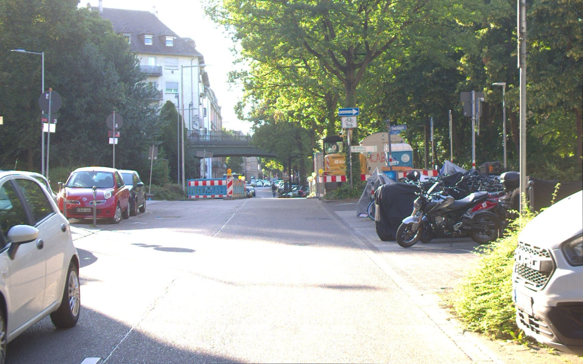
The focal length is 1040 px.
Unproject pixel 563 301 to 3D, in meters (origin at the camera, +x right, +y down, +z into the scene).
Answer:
(1.72, 0.77, 6.55)

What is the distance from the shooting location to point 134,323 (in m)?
9.85

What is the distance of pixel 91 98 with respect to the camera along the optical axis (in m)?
56.6

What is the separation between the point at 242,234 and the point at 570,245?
15.9 m

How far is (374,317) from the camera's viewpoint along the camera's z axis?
10448 millimetres

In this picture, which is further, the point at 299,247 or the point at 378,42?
the point at 378,42

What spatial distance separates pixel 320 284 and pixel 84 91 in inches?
1823

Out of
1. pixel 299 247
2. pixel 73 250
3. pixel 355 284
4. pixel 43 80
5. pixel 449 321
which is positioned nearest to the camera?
pixel 73 250

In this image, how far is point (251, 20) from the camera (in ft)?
123

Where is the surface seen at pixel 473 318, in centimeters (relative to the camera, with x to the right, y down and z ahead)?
(170, 129, 958)

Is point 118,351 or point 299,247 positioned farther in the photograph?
point 299,247

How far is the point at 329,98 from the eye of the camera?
58.6 meters

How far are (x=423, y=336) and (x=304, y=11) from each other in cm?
2813

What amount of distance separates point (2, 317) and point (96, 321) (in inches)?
111

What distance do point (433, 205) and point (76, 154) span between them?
3989cm

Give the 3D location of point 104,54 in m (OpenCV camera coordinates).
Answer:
(-10.22, -6.80, 57.62)

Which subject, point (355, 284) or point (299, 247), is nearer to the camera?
point (355, 284)

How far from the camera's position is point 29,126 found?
58.3 metres

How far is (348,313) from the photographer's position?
10.8m

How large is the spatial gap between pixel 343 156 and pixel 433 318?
1421 inches

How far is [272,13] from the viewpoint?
36.2 metres

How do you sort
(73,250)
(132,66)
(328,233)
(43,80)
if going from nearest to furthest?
(73,250) < (328,233) < (43,80) < (132,66)

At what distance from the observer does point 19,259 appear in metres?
7.76
